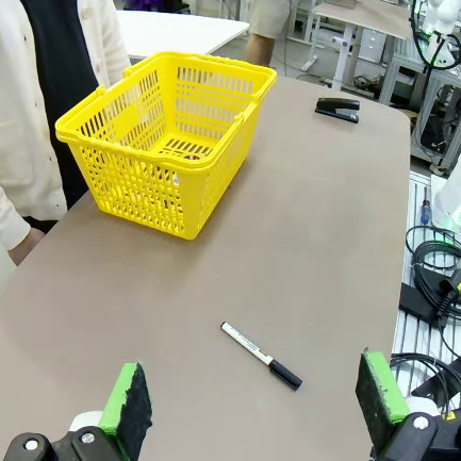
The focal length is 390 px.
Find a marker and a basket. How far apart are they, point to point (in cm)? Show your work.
Marker: pixel (277, 367), depth ≈ 49.2 cm
Basket: pixel (159, 141), depth ≈ 79.7 cm
Difference in the image plane ≈ 44.8 cm
Depth difference = 79.7 - 49.2 = 30.5 cm
Total distance = √(difference in the image plane² + depth difference²) = √(44.8² + 30.5²) = 54.2 cm
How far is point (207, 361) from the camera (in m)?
0.50
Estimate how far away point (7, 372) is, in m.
0.45
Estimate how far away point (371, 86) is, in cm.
299.5
